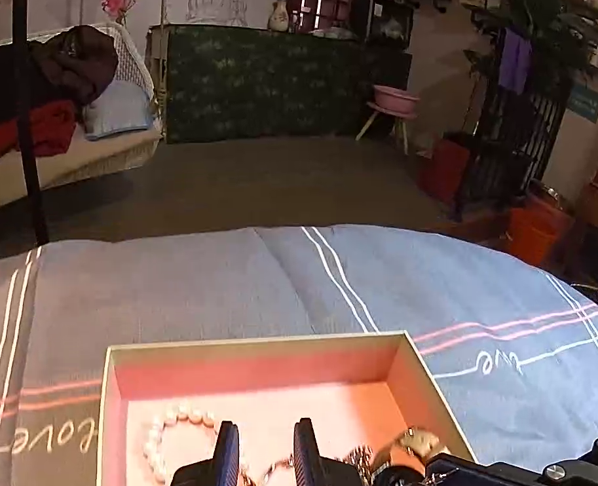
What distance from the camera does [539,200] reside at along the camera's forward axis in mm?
2032

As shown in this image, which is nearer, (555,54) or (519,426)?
(519,426)

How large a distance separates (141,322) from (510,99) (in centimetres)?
196.9

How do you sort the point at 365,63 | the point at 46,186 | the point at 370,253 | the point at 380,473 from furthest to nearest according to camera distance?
the point at 365,63, the point at 46,186, the point at 370,253, the point at 380,473

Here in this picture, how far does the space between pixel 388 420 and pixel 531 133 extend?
8.613ft

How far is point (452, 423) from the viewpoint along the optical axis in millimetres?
209

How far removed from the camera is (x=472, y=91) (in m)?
2.50

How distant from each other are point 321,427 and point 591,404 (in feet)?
0.95

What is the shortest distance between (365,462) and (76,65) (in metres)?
1.64

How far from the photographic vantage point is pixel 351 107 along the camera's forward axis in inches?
112.86

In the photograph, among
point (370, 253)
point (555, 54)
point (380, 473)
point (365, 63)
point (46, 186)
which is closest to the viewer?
point (380, 473)

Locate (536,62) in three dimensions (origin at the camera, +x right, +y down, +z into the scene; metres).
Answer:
(1.352, -1.111, 1.857)

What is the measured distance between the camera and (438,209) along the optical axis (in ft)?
6.65

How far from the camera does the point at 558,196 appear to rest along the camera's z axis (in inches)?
84.16

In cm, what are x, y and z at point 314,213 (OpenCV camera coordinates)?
(6.6, -13.1, 175.0)

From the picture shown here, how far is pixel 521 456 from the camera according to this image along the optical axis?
238 mm

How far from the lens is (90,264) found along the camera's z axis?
36.2 centimetres

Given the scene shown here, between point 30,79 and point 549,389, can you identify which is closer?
point 549,389

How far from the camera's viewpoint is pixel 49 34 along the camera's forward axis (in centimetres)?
136.9

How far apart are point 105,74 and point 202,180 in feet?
2.31

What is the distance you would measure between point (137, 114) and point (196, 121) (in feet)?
3.39

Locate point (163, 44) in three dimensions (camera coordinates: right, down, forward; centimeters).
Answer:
(-74.1, -119.6, 205.9)

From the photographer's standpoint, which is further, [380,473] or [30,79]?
[30,79]
